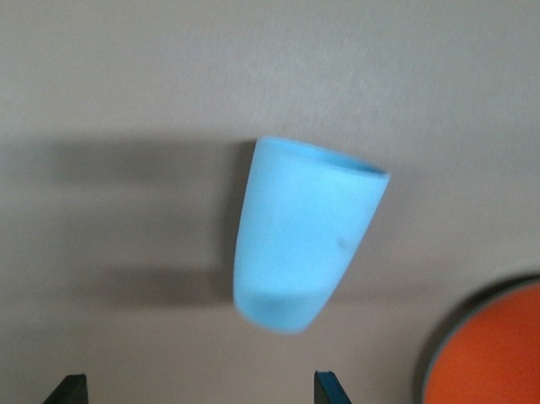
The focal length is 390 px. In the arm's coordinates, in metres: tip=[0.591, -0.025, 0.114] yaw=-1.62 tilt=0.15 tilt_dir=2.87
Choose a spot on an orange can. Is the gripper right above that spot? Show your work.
Orange can: at (493, 381)
Going straight down, the gripper lands at: (215, 285)
Gap right in the picture: about 0.165 m
Gap up in the picture: about -0.041 m
Picture right, in the arm's axes = (cos(yaw), sin(yaw)) = (cos(-1.62), sin(-1.62)) = (-0.049, -0.999)
Picture up, in the arm's axes = (-sin(yaw), cos(yaw)) = (0.999, -0.049)
Move = gap right * picture right + gap up * picture up = 0.165 * (-0.049, -0.999) + (-0.041) * (0.999, -0.049) = (-0.049, -0.163) m
New position = tip + move = (0.591, -0.025) + (-0.049, -0.163) = (0.542, -0.188) m
Distance to move = sqrt((-0.049)^2 + (-0.163)^2) = 0.170 m
Lined up (within 0.02 m)? 0.170 >= 0.02, so no
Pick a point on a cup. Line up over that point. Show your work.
Cup: at (304, 243)
Going straight down, the gripper lands at: (215, 285)
Gap right in the picture: about 0.051 m
Gap up in the picture: about 0.045 m
Picture right, in the arm's axes = (cos(yaw), sin(yaw)) = (cos(-1.62), sin(-1.62)) = (-0.049, -0.999)
Picture up, in the arm's axes = (-sin(yaw), cos(yaw)) = (0.999, -0.049)
Move = gap right * picture right + gap up * picture up = 0.051 * (-0.049, -0.999) + 0.045 * (0.999, -0.049) = (0.042, -0.053) m
New position = tip + move = (0.591, -0.025) + (0.042, -0.053) = (0.633, -0.078) m
Distance to move = sqrt(0.042^2 + (-0.053)^2) = 0.068 m
Lined up before moving (within 0.02 m)? 0.068 >= 0.02, so no
